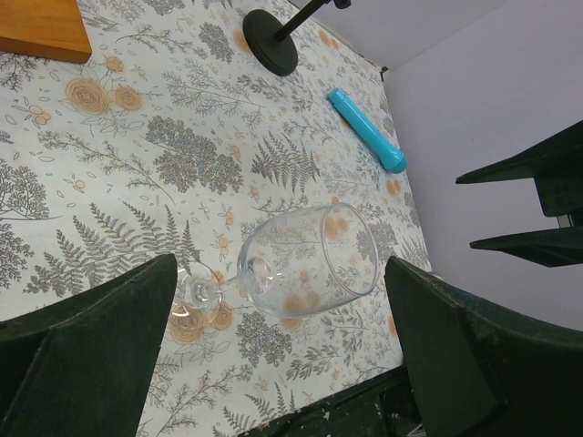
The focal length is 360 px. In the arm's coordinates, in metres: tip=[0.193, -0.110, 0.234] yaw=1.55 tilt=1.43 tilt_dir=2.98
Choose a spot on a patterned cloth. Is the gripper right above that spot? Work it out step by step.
Patterned cloth: at (167, 145)
Going straight down, the gripper lands at: (86, 331)
Gap right in the picture ≈ 0.030 m
Gap up in the picture ≈ 0.204 m
Picture right, in the arm's axes = (cos(yaw), sin(yaw)) = (cos(1.55), sin(1.55)) = (0.021, 1.000)
Picture up, in the arm's axes = (-sin(yaw), cos(yaw)) = (-1.000, 0.021)
Move = gap right × picture right + gap up × picture up = 0.030 × (0.021, 1.000) + 0.204 × (-1.000, 0.021) = (-0.203, 0.034) m
Goal = tip + move = (0.193, -0.110) + (-0.203, 0.034) = (-0.010, -0.076) m
Length of the move = √((-0.203)² + 0.034²) = 0.206 m
Lined up (within 0.02 m)? 0.206 ≥ 0.02, so no
